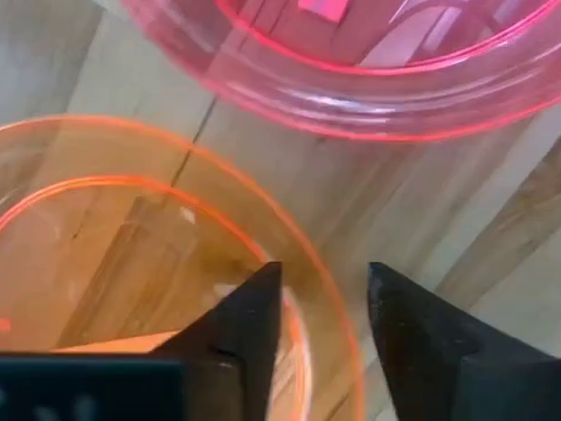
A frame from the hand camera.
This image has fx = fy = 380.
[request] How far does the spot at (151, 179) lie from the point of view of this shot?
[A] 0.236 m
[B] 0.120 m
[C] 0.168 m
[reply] B
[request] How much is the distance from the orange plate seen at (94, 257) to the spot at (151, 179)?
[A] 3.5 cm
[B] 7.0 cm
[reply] A
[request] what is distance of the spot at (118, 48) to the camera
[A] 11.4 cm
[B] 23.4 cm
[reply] A
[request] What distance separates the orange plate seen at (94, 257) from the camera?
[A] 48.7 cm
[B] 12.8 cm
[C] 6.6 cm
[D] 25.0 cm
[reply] B
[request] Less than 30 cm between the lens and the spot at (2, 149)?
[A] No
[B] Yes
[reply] B
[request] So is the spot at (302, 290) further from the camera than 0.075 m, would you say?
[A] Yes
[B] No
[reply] A
